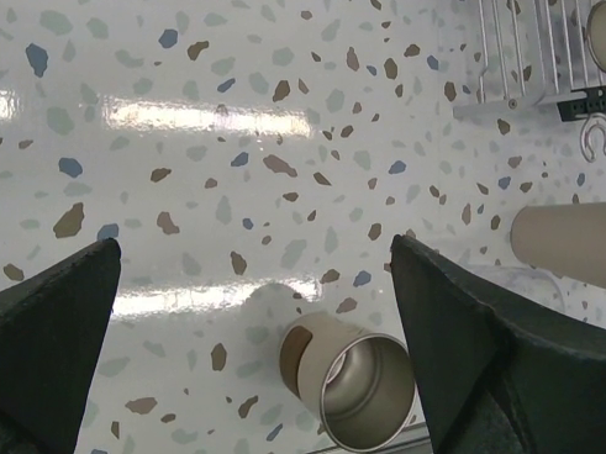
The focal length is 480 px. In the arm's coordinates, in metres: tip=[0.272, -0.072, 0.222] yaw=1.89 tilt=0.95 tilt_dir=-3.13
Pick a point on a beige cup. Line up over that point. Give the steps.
Beige cup: pixel (347, 370)
Where the gripper would land: (150, 210)
Gap right in the picture ≈ 0.151 m
Gap up in the picture ≈ -0.129 m
Picture right, in the arm's axes = (cos(yaw), sin(yaw)) = (cos(1.89), sin(1.89)) = (-0.314, 0.949)
Picture up, in the arm's axes = (-sin(yaw), cos(yaw)) = (-0.949, -0.314)
Move = gap right × picture right + gap up × picture up = 0.151 × (-0.314, 0.949) + (-0.129) × (-0.949, -0.314) = (0.075, 0.184) m
New position = tip + move = (0.272, -0.072) + (0.075, 0.184) = (0.347, 0.112) m
Length of the move = √(0.075² + 0.184²) = 0.199 m
Lined up before moving (within 0.02 m)? 0.199 ≥ 0.02, so no
